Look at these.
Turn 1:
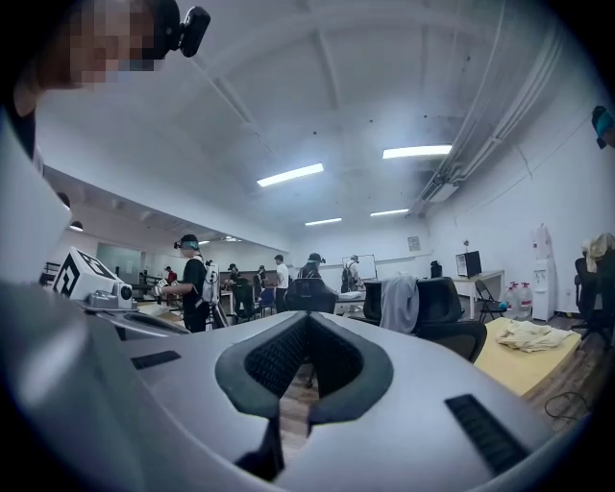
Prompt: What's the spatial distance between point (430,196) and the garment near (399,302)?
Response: 4.40 m

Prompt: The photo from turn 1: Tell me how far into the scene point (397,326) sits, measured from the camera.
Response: 0.32 m

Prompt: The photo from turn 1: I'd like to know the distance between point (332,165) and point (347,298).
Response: 2.98 m

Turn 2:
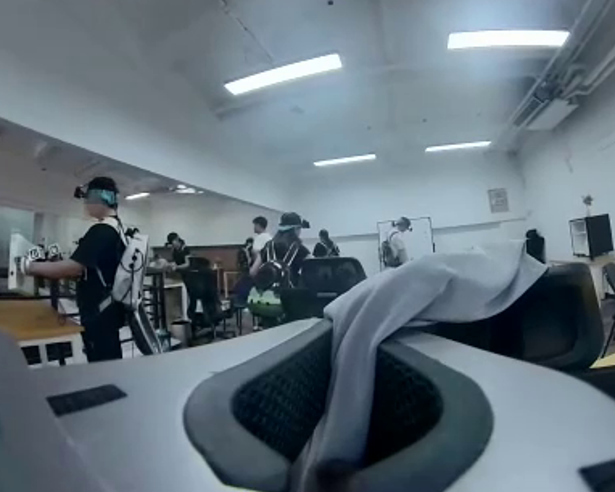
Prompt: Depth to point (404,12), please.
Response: 1.82 m

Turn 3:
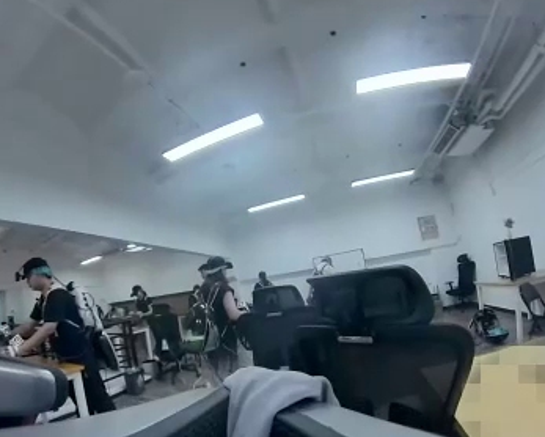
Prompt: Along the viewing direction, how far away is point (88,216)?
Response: 3.02 m

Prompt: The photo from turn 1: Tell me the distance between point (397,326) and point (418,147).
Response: 2.66 m

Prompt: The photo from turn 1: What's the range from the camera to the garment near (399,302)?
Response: 0.33 m

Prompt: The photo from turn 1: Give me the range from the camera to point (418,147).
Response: 1.71 m

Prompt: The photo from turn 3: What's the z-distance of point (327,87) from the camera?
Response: 3.30 m

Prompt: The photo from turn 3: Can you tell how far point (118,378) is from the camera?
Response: 2.25 m

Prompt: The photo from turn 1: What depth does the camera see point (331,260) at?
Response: 5.29 m

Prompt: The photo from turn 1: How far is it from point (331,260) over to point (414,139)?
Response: 4.38 m

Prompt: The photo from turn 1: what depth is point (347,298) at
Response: 2.07 m

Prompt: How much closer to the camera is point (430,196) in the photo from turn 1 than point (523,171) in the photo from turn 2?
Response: 0.72 m

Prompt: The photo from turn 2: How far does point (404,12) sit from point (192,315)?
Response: 4.59 m

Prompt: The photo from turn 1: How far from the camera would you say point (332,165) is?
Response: 3.25 m

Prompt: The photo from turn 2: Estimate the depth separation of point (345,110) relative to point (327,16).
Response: 1.68 m

